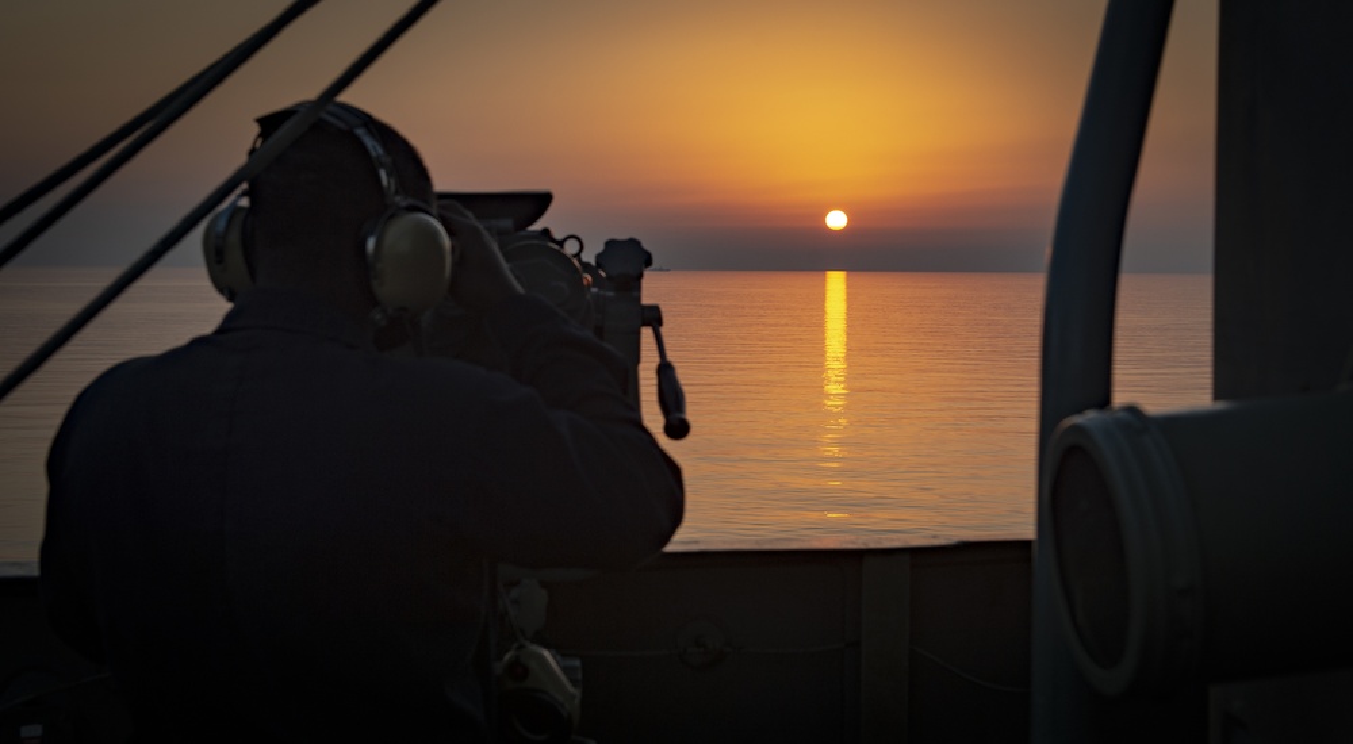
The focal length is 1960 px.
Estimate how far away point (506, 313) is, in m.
1.843
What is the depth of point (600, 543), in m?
1.677
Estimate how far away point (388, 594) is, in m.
1.664
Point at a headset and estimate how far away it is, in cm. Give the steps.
Position in the image: (383, 240)
Opposite edges: (207, 223), (448, 242)
Apparent size = √((448 - 207)² + (242 - 223)²) = 242 px
Physical size ≈ 21.3 cm
Distance from the camera = focal length × physical size / apparent size = 1960 × 21.3 / 242 = 172.5 cm
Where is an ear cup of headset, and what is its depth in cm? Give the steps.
Position in the image: (409, 260)
Opposite edges: (405, 208), (411, 313)
Apparent size = √((411 - 405)² + (313 - 208)²) = 105 px
Physical size ≈ 9.1 cm
Distance from the camera = focal length × physical size / apparent size = 1960 × 9.1 / 105 = 169.9 cm
